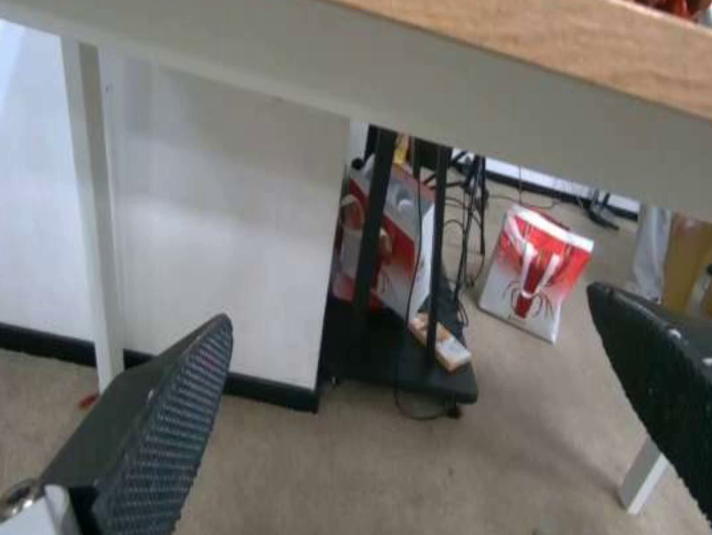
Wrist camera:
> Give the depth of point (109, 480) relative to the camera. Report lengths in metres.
About 0.069 m.
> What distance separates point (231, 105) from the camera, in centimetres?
Roughly 80.1 cm.
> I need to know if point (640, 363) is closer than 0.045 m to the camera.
no
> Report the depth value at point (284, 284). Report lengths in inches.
About 36.5 in.
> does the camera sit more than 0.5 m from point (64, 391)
yes
